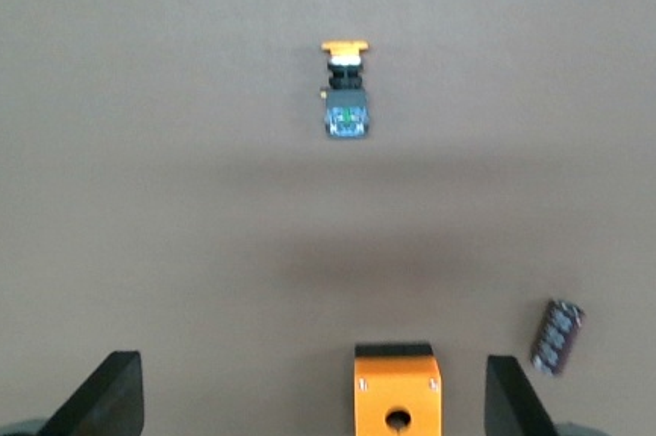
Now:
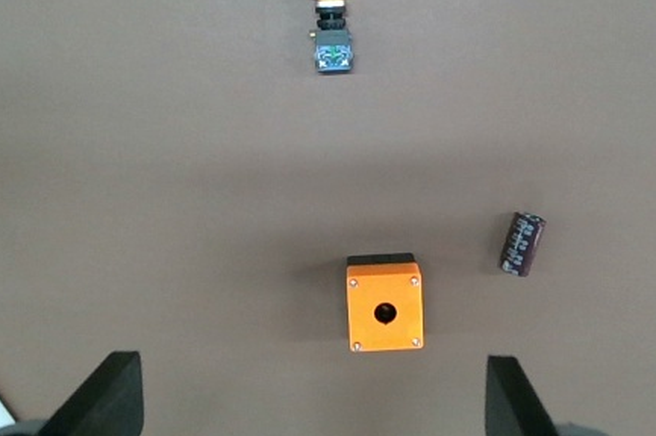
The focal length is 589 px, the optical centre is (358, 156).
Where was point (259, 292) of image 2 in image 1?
[254, 382]
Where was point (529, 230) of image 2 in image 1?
[566, 324]
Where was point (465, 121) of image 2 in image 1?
[496, 196]
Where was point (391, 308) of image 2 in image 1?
[405, 415]
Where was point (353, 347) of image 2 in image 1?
out of view
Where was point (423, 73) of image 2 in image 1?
[449, 140]
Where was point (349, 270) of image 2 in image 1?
[357, 365]
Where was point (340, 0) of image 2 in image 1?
[356, 56]
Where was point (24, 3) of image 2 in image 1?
out of view
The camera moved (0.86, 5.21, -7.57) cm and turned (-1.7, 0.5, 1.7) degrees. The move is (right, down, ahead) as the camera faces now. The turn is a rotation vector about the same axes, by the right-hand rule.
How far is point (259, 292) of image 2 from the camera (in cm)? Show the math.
Match in image 1: (254, 382)
Lens distortion: small
Corrected for the turn = (254, 382) rotated by (1.7, -0.5, -1.7) degrees = (256, 366)
Shift in y = 366 - 292 = 74 px
Pixels from centre = 366 - 156 = 210 px
Depth = (focal length * move down - pixels from centre * move ahead) / shift = (589 * 5.21 - 210 * (-7.57)) / 74 = (3068.69 - (-1589.7)) / 74 = 4658.39 / 74 = 63.0 cm
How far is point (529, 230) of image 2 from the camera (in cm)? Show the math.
Match in image 1: (566, 324)
Lens distortion: small
Corrected for the turn = (566, 324) rotated by (1.7, -0.5, -1.7) degrees = (563, 299)
Shift in y = 299 - 230 = 69 px
Pixels from centre = 299 - 156 = 143 px
Depth = (focal length * move down - pixels from centre * move ahead) / shift = (589 * 5.21 - 143 * (-7.57)) / 69 = (3068.69 - (-1082.51)) / 69 = 4151.2 / 69 = 60.2 cm
